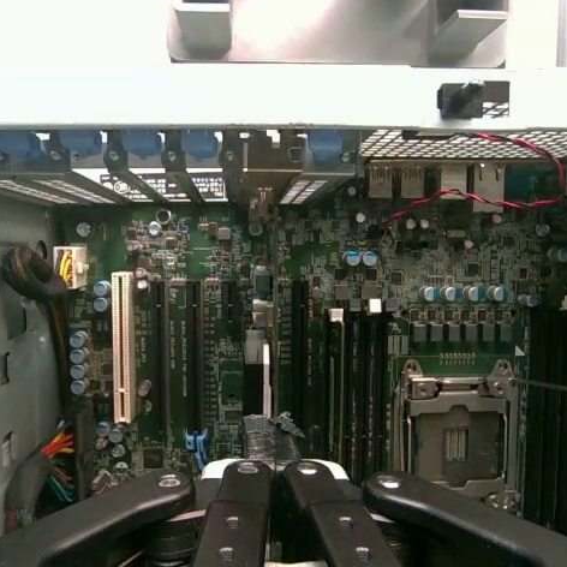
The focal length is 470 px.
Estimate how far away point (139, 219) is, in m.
0.275
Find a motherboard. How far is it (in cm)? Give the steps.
Pixel: (360, 320)
Edges: (71, 333), (531, 341)
Apparent span = sqrt((531 - 71)^2 + (341 - 333)^2) = 460 px
Physical span: about 27.3 cm
Depth = focal length * physical span / apparent span = 470 * 27.3 / 460 = 27.9 cm
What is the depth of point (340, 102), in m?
0.125
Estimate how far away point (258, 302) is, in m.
0.214
